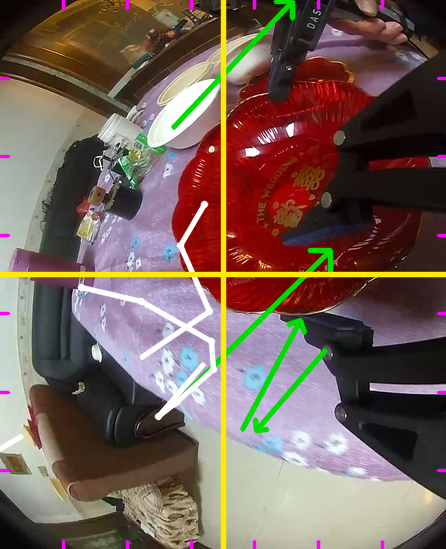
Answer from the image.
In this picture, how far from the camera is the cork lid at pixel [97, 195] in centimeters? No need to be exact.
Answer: Around 29 centimetres.
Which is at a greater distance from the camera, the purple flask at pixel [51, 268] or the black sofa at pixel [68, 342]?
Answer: The black sofa.
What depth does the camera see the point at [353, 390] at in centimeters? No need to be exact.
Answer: Around 7 centimetres.
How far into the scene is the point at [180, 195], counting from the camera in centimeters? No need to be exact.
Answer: Around 19 centimetres.
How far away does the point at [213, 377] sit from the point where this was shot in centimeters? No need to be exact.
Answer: Around 18 centimetres.
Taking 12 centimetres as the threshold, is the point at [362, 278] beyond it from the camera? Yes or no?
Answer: No.
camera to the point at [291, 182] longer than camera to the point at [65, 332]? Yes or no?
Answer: No.
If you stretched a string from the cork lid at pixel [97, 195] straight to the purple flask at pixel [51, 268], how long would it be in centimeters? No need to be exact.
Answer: Around 21 centimetres.
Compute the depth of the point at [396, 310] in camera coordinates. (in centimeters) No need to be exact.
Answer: Around 11 centimetres.
